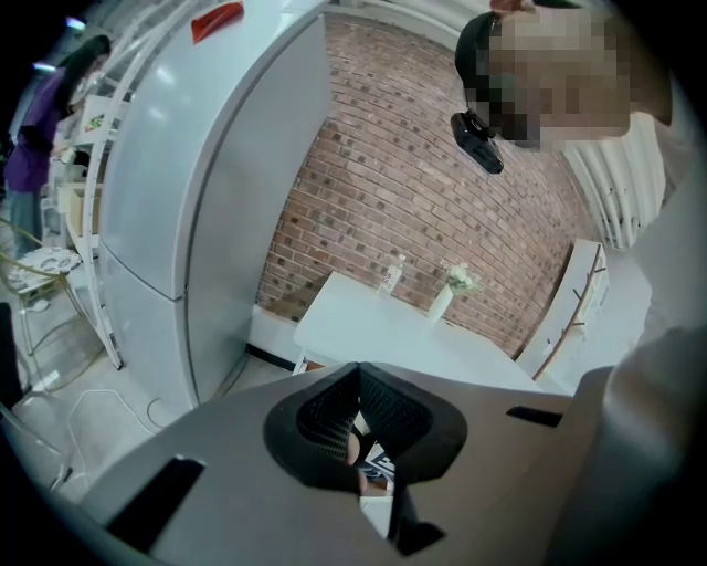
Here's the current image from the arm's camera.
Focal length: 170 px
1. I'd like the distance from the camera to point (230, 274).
19.6 inches
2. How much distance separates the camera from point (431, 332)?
26.0 inches
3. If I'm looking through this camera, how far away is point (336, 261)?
33.0 inches
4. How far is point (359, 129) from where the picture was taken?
25.8 inches
